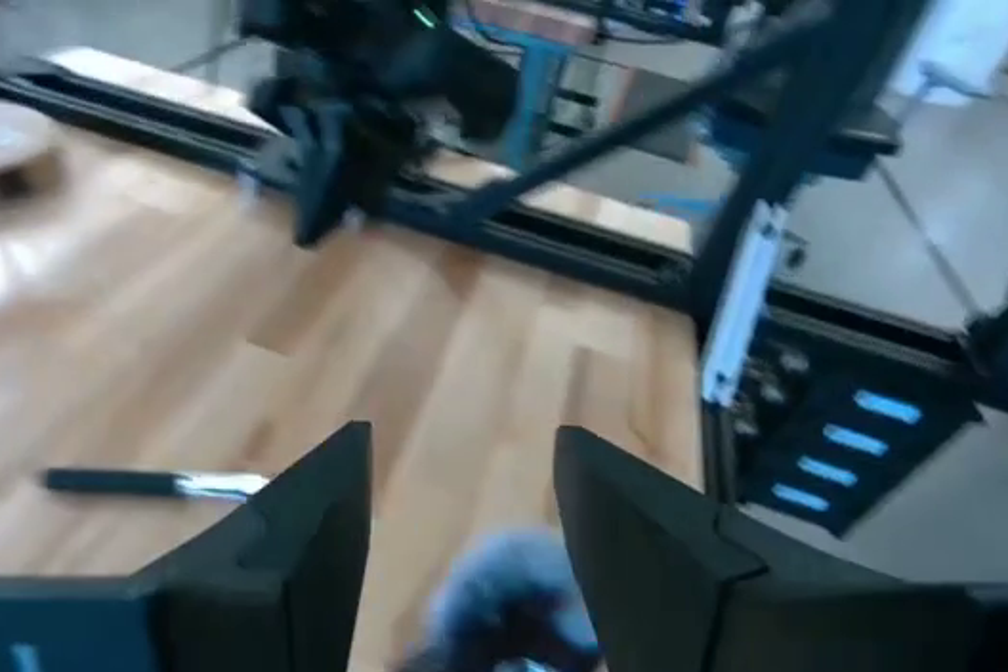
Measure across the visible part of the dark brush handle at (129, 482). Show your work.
Real size ≈ 6.7 cm
Edge pixels: (42, 479), (178, 485)
Size in the image = √((178 - 42)² + (485 - 479)²) = 136 px
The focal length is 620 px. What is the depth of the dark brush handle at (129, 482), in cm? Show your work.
Depth = focal length · real size / size in the image = 620 · 6.7 / 136 = 30.5 cm
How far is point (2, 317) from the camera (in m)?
0.398
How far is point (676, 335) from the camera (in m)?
0.503
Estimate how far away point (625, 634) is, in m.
0.080
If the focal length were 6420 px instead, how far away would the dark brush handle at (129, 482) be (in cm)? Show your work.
Depth = focal length · real size / size in the image = 6420 · 6.7 / 136 = 316.3 cm
